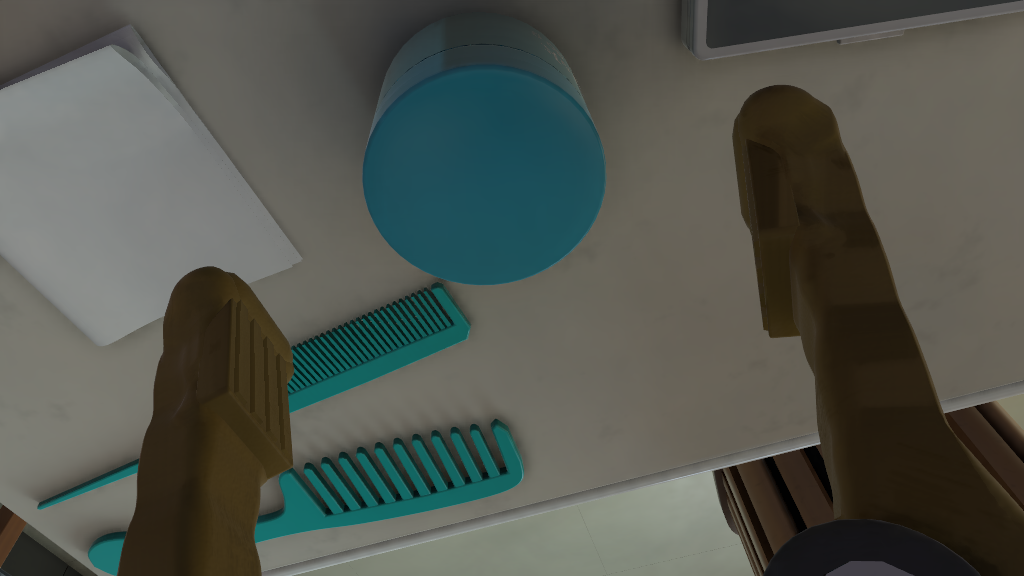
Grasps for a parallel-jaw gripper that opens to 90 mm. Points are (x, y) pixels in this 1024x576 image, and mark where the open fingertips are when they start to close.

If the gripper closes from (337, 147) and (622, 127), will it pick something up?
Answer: Yes

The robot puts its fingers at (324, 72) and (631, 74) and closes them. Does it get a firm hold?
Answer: Yes

